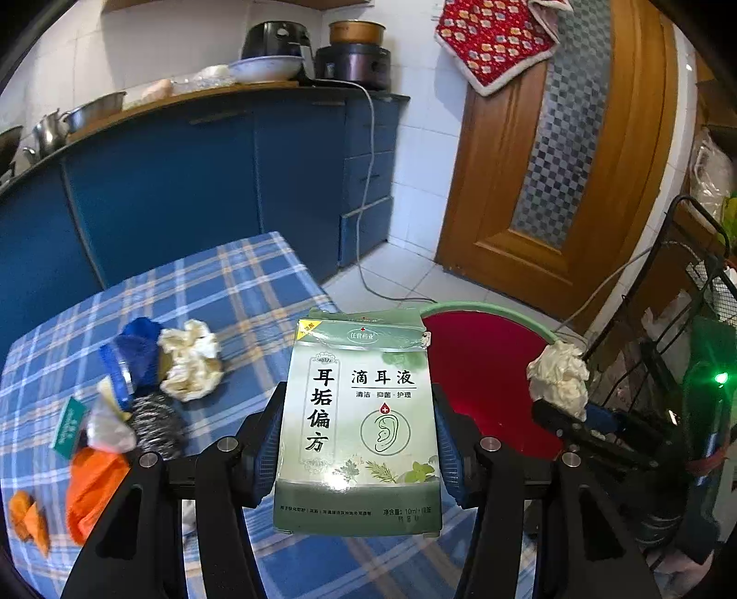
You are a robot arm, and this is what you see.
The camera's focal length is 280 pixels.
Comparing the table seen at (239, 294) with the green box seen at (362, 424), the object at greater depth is the table.
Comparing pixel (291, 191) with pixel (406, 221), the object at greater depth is pixel (406, 221).
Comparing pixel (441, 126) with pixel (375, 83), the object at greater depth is pixel (441, 126).
